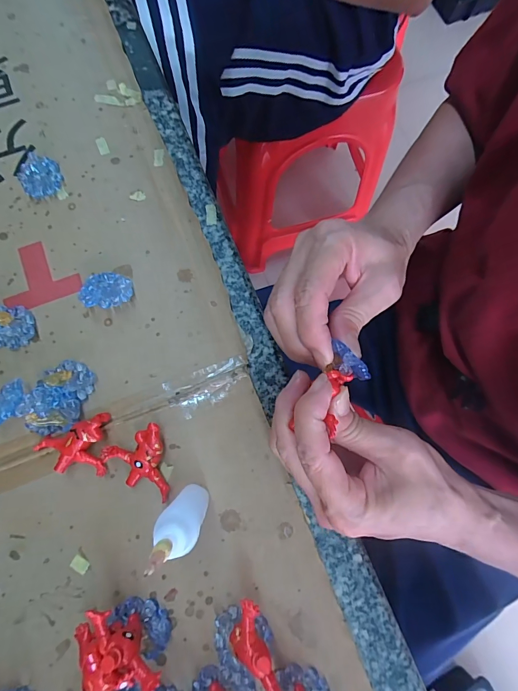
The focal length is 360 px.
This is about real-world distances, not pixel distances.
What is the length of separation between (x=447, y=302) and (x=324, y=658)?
26.5 cm

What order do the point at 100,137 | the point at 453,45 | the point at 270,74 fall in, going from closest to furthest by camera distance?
the point at 100,137 < the point at 270,74 < the point at 453,45

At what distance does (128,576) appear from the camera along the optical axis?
22.7cm

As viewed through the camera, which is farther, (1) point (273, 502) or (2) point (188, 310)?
(2) point (188, 310)

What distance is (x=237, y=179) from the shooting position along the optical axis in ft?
2.44

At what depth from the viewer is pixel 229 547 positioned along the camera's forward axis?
9.10 inches

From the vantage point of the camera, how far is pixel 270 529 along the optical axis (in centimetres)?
23.5

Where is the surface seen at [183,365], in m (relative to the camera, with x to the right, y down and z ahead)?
(-0.054, 0.014, 0.255)

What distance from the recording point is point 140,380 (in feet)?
0.83

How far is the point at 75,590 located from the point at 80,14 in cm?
45.7

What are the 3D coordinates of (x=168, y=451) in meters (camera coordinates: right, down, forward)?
(-0.061, 0.071, 0.243)

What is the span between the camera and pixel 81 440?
0.23 m

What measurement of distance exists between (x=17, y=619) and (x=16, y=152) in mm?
335

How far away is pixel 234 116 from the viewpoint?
0.51 meters

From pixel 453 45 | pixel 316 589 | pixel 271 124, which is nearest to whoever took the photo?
pixel 316 589

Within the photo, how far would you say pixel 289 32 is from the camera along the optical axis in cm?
45.6

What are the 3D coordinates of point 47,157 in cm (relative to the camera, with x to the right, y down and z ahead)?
(-16.8, -14.9, 28.6)

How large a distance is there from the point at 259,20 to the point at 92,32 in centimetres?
21.4

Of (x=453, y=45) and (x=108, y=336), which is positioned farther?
(x=453, y=45)

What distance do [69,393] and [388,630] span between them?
10.13 inches

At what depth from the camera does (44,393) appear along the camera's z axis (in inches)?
9.42

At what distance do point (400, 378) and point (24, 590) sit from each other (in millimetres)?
335

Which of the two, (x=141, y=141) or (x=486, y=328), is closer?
(x=486, y=328)
